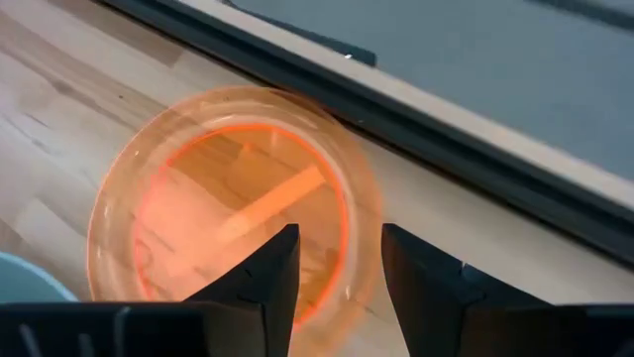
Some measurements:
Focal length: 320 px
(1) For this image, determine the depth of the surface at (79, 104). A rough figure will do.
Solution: 22 cm
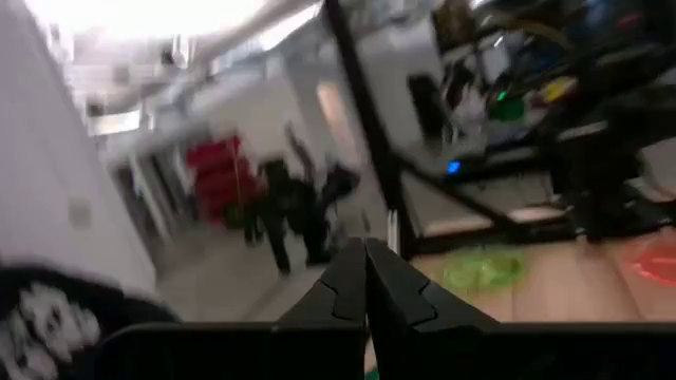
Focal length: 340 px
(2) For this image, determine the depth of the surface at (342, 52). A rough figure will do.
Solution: 68 cm
